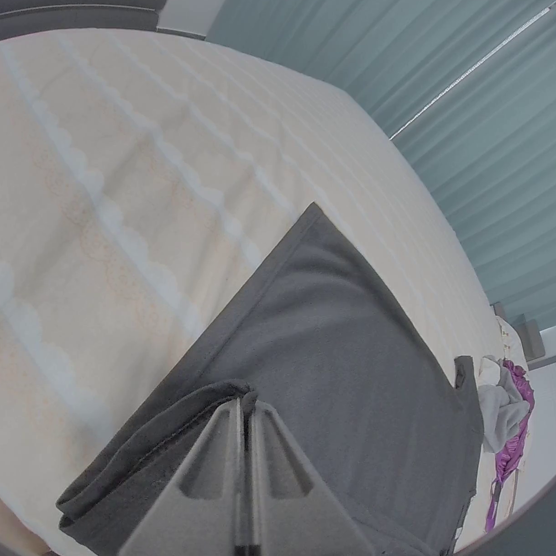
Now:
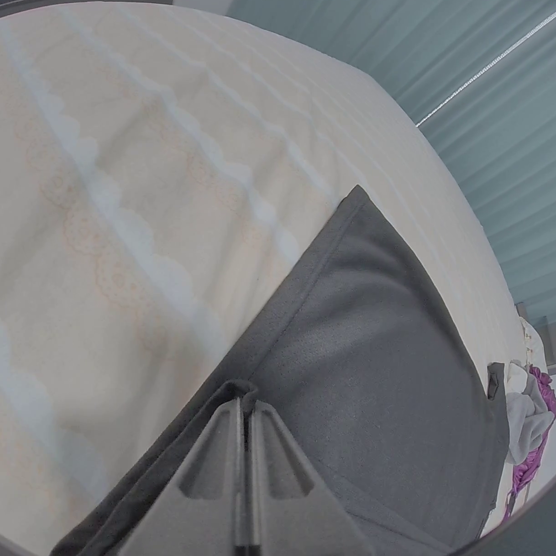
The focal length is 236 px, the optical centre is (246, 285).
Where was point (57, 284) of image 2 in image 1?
[78, 282]
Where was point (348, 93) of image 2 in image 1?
[320, 113]
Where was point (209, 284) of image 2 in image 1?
[189, 282]
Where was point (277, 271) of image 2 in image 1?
[242, 273]
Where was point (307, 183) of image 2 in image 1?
[271, 202]
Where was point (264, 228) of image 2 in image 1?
[232, 241]
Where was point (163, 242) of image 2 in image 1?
[155, 252]
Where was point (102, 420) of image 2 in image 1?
[111, 379]
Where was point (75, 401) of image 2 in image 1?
[91, 366]
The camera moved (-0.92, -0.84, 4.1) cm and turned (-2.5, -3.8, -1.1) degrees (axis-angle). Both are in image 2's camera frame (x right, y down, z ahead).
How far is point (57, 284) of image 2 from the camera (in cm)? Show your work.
In image 1: (78, 282)
Lens distortion: too large to triangulate
Depth by eye ≈ 8.3 cm
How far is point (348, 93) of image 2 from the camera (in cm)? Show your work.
In image 1: (320, 113)
Lens distortion: too large to triangulate
Depth by eye ≈ 39.1 cm
